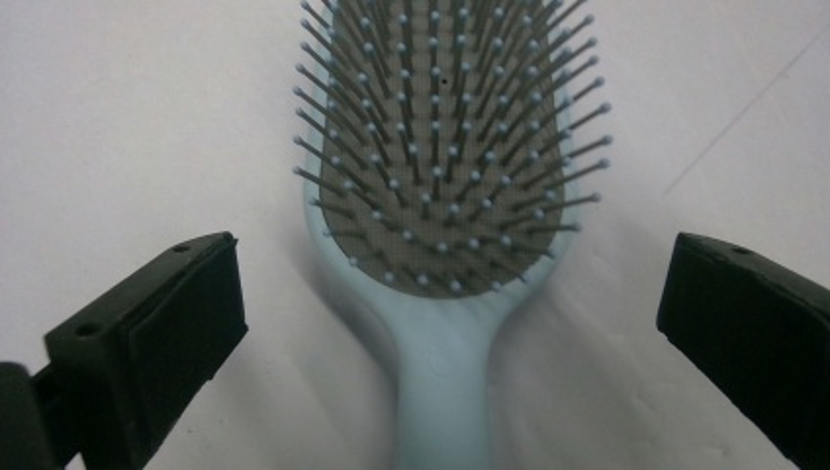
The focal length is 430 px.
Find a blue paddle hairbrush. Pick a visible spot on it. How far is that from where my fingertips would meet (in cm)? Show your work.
Where the fingertips would meet: at (447, 259), depth ≈ 11.2 cm
Blue paddle hairbrush: at (441, 171), depth ≈ 10.1 cm
Forward = object depth − fingertip depth = 10.1 − 11.2 = -1.1 cm
Right of the fingertips ≈ -0.2 cm
Down from the fingertips ≈ -2.2 cm
Distance = √(forward² + right² + down²) = √((-1.1)² + (-0.2)² + (-2.2)²) = 2.5 cm
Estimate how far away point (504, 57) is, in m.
0.09
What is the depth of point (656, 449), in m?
0.11
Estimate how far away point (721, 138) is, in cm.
13.2
